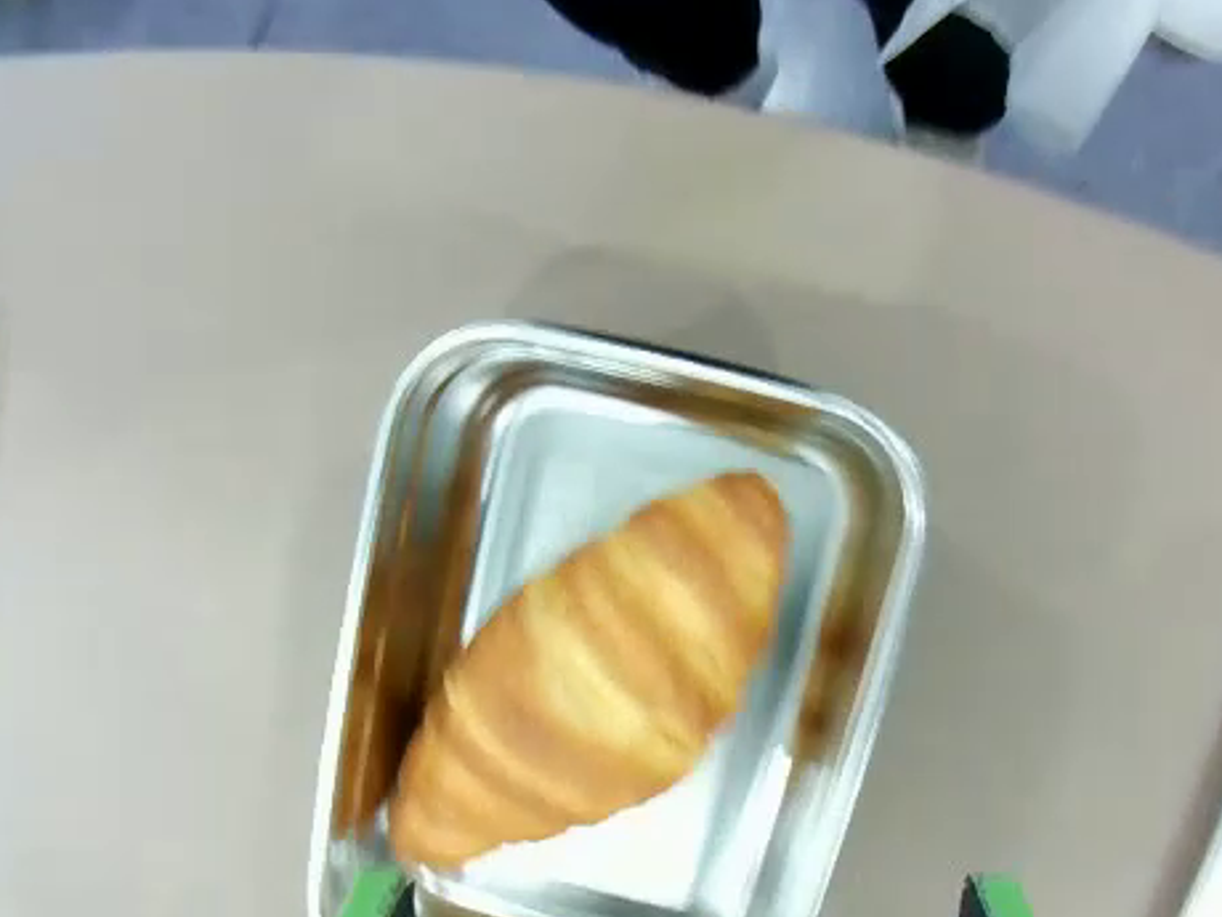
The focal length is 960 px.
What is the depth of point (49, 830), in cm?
30.9
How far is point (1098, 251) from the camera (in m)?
0.24
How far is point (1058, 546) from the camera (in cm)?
25.9
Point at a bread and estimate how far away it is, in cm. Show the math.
Pixel: (596, 689)
Opposite edges: (526, 583), (663, 788)
Size in the image = sqrt((663 - 526)^2 + (788 - 583)^2) = 247 px
Actual size: about 6.2 cm
Depth = focal length * actual size / size in the image = 960 * 6.2 / 247 = 24.1 cm
